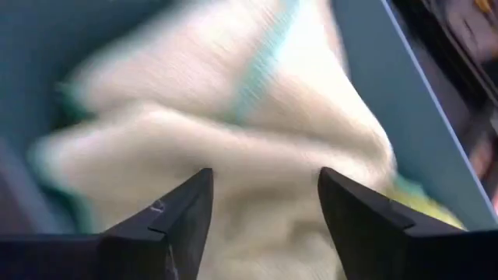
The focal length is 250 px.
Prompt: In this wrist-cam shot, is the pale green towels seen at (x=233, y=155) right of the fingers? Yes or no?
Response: no

